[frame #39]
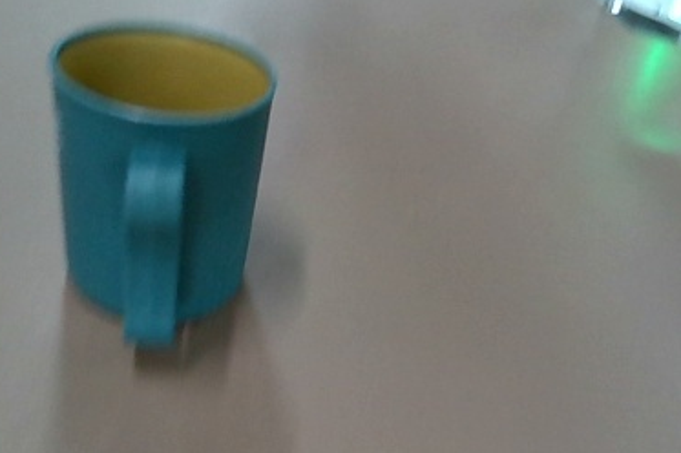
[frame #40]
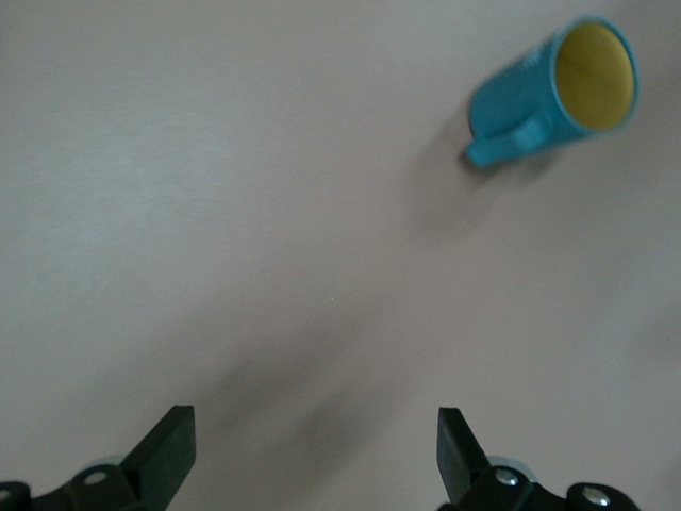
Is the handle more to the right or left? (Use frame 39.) left
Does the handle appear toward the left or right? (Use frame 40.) right
